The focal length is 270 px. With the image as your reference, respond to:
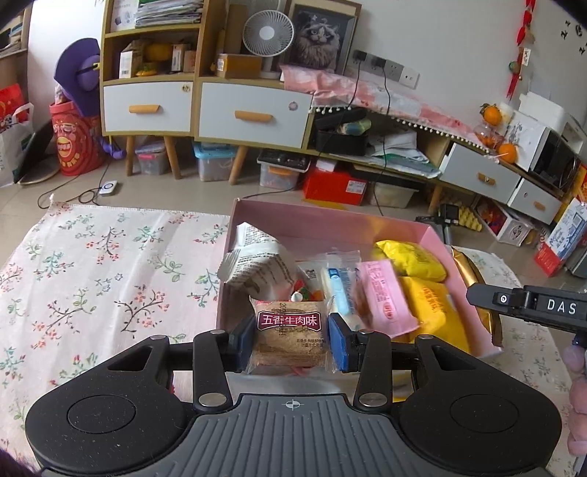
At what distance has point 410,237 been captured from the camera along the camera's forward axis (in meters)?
0.335

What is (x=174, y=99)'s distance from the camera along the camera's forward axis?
0.738 meters

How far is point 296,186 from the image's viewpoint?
3.476 ft

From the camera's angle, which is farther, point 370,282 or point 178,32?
point 178,32

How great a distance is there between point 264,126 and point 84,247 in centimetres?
73.1

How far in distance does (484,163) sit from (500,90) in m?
0.515

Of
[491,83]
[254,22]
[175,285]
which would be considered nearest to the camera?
[175,285]

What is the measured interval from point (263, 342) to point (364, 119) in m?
0.884

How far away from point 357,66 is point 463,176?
623 mm

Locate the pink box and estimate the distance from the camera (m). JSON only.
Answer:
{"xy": [433, 233], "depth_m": 0.319}

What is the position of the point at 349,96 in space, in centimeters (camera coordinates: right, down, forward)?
(17.9, -51.6, 77.7)

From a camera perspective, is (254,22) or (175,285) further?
(254,22)

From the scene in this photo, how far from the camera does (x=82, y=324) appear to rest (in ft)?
0.610

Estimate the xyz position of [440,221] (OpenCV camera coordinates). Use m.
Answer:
(0.570, -0.127, 0.954)

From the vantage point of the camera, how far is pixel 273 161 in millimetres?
940

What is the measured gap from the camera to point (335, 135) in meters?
0.853

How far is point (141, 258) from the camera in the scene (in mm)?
256

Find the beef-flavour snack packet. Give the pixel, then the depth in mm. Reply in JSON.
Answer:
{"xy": [288, 330], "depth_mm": 134}

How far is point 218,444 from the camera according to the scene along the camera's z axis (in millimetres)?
45
